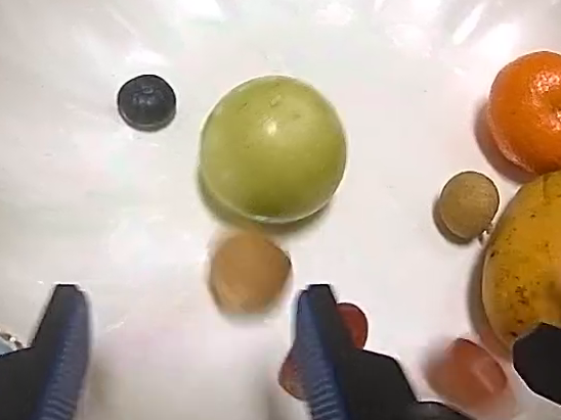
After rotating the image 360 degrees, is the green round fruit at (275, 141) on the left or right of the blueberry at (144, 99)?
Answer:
right
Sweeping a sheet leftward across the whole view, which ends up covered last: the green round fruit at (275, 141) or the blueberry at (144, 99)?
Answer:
the blueberry
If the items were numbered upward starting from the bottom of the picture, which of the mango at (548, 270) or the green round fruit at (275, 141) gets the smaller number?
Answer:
the mango
